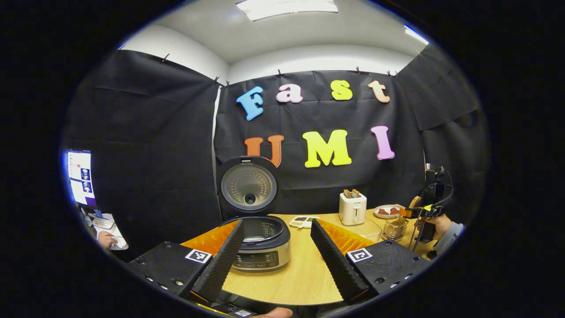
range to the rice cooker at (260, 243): 292 millimeters.
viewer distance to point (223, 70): 1350 millimeters.
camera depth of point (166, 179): 711 millimeters.
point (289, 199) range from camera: 967 millimeters.
